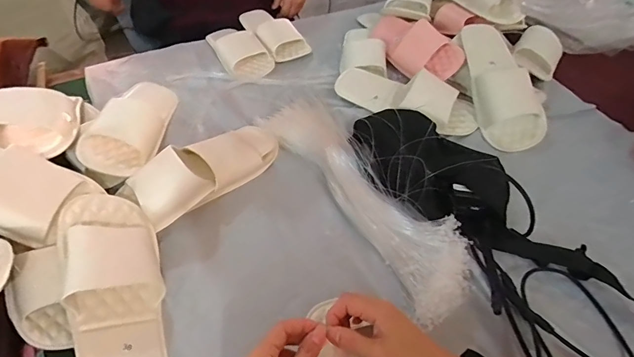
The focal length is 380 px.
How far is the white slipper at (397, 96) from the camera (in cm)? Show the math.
Edges: (335, 81), (477, 128)
Actual size across the line of sight ≈ 28.4 cm
Size in pixels = sqrt((477 - 335)^2 + (128 - 81)^2) = 150 px
Distance from the camera = focal length * actual size / size in pixels = 380 * 28.4 / 150 = 71.9 cm
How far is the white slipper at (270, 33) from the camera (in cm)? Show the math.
Edges: (253, 10), (298, 58)
Actual size across the line of sight ≈ 15.3 cm
Size in pixels = sqrt((298 - 253)^2 + (58 - 10)^2) = 66 px
Distance from the camera = focal length * actual size / size in pixels = 380 * 15.3 / 66 = 88.1 cm
